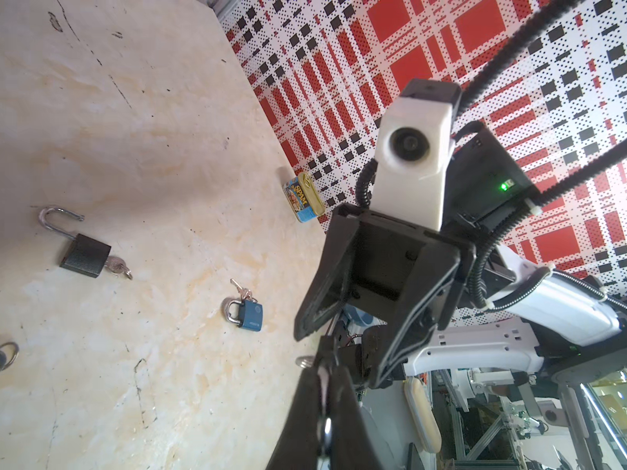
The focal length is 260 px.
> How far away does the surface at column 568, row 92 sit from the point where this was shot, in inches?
I'd estimate 19.3 in.
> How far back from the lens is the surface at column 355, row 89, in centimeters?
Roughly 62.2 cm from the viewpoint.
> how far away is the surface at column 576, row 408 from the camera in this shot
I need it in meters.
Estimated at 0.525 m.
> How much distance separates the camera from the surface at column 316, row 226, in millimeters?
I'd estimate 678 mm.
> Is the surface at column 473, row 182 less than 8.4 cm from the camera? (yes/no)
no
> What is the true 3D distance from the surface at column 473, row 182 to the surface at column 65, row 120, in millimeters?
Just about 403 mm.
